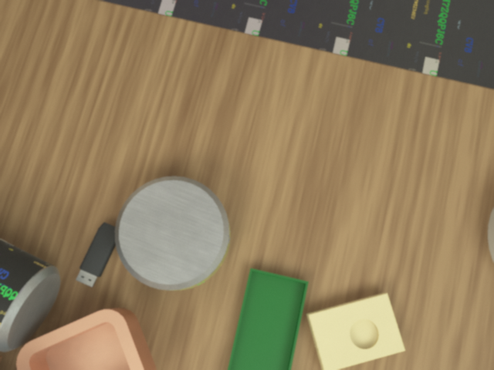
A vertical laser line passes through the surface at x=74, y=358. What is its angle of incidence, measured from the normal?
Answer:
about 0 deg
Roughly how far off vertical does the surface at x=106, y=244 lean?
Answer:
about 89 deg
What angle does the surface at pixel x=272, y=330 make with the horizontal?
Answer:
about 0 deg
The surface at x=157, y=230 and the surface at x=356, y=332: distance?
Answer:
about 168 mm
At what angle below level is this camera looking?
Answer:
about 78 deg
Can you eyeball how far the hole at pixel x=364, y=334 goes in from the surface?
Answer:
about 5 mm
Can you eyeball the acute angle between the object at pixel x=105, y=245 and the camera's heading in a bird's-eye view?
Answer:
about 22 deg
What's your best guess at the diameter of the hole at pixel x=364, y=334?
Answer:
about 22 mm
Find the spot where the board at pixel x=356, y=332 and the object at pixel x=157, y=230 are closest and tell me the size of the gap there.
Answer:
about 76 mm
